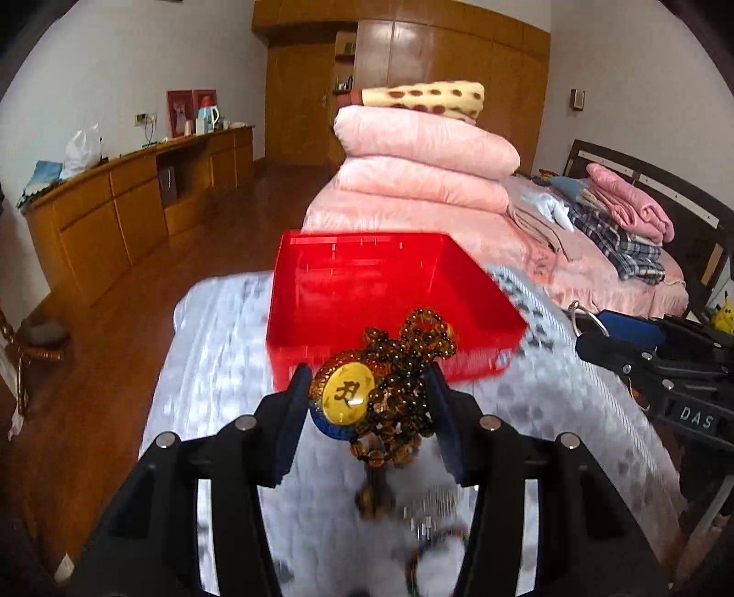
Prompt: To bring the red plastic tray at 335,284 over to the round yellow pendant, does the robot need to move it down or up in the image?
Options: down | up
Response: down

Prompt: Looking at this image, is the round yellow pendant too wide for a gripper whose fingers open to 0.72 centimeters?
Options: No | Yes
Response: Yes

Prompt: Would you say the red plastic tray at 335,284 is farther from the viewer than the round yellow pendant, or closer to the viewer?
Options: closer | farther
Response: farther

